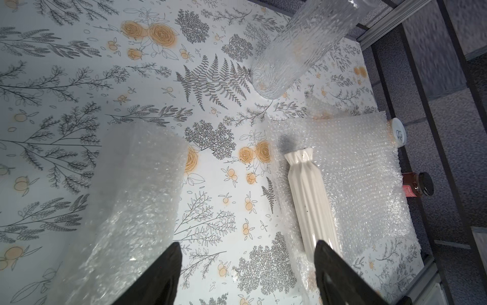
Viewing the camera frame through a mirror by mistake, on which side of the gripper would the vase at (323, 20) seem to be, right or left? Left
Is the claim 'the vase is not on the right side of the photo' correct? No
